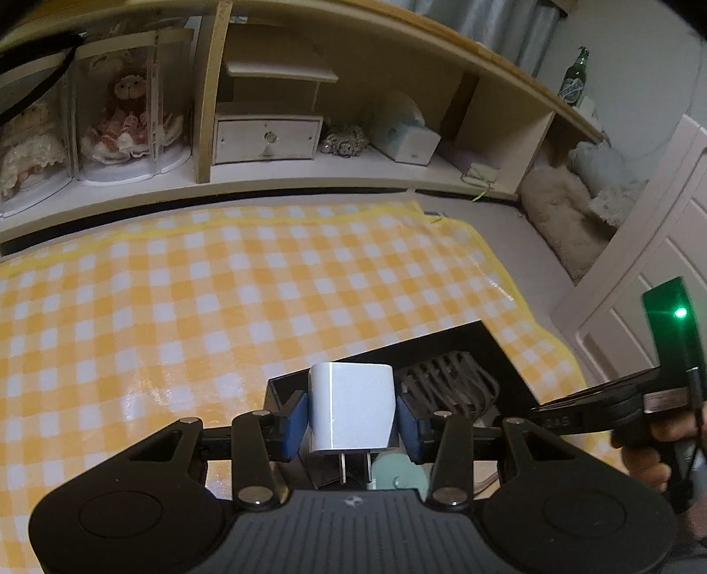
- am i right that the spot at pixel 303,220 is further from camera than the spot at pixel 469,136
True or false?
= false
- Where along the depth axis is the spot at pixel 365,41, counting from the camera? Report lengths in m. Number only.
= 0.483
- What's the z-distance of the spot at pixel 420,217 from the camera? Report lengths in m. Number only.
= 0.447
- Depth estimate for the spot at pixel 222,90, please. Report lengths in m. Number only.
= 0.480
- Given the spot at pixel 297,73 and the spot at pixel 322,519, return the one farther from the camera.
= spot at pixel 297,73
